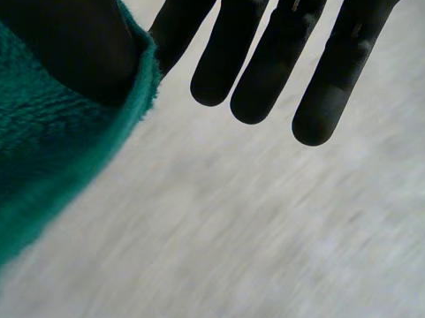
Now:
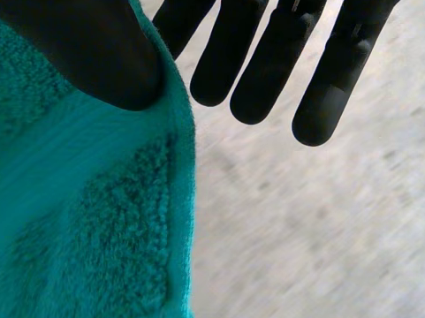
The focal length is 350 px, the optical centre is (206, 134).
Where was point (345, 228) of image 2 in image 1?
[237, 172]
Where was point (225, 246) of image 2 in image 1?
[105, 193]
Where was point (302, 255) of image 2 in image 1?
[190, 200]
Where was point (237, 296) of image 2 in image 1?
[116, 242]
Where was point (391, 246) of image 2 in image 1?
[283, 188]
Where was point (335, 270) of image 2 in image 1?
[224, 213]
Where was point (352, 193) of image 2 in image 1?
[246, 137]
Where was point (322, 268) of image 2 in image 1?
[211, 211]
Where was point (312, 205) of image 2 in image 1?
[203, 150]
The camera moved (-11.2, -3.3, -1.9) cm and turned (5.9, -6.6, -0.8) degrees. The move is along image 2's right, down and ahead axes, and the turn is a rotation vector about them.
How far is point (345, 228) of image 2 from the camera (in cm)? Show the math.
Same point in image 1: (237, 172)
Lens distortion: small
With the camera's turn undone = (237, 172) rotated by (-5.9, 6.6, 0.8) degrees = (278, 211)
Disparity in x = 278 − 345 = -67 px
Pixels from centre = 278 − 206 = 72 px
Depth = (focal length × move right − pixels from centre × move ahead) / disparity = (350 × (-11.2) − 72 × (-1.9)) / (-67) = (-3920 − (-136.8)) / (-67) = -3783.2 / (-67) = 56.5 cm
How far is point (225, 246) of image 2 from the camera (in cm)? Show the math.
Same point in image 1: (105, 193)
Lens distortion: small
With the camera's turn undone = (105, 193) rotated by (-5.9, 6.6, 0.8) degrees = (145, 228)
Disparity in x = 145 − 225 = -80 px
Pixels from centre = 145 − 206 = -61 px
Depth = (focal length × move right − pixels from centre × move ahead) / disparity = (350 × (-11.2) − (-61) × (-1.9)) / (-80) = (-3920 − 115.9) / (-80) = -4035.9 / (-80) = 50.4 cm
